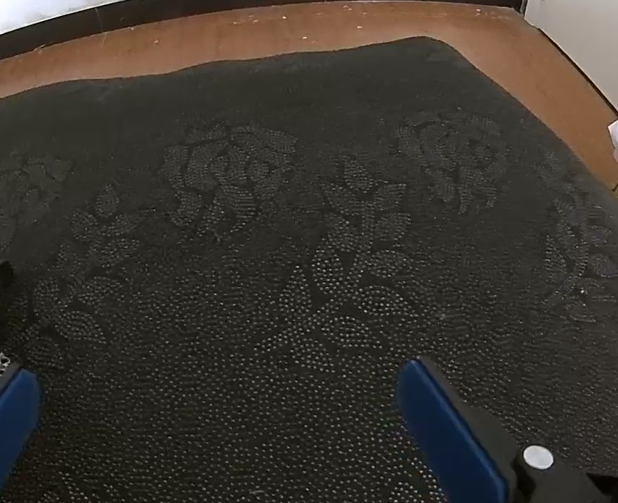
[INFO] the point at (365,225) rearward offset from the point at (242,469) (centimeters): 8.1
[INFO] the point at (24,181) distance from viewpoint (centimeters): 27.9
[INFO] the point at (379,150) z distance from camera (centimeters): 29.9
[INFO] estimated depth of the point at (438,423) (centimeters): 9.5
